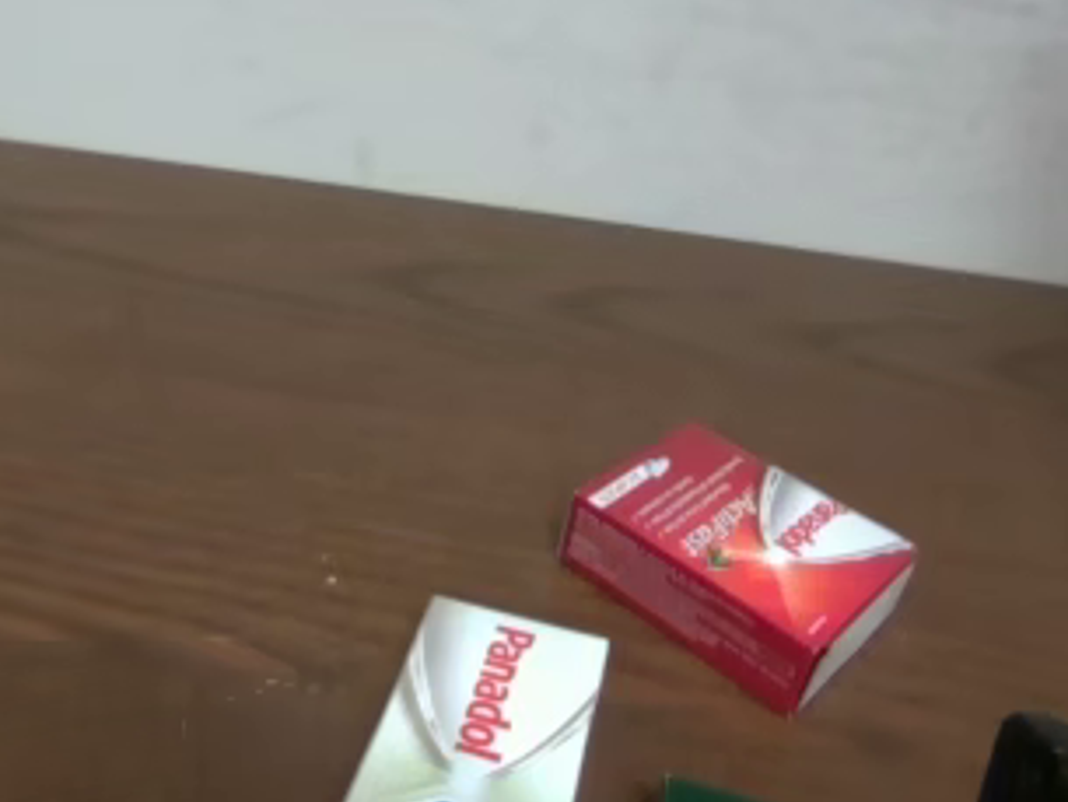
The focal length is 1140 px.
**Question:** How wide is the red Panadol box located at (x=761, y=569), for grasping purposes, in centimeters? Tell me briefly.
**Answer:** The red Panadol box located at (x=761, y=569) is roughly 8.8 centimeters across.

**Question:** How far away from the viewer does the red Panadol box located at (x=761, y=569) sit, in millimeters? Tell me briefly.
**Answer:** From the lens, the red Panadol box located at (x=761, y=569) is about 336 millimeters away.

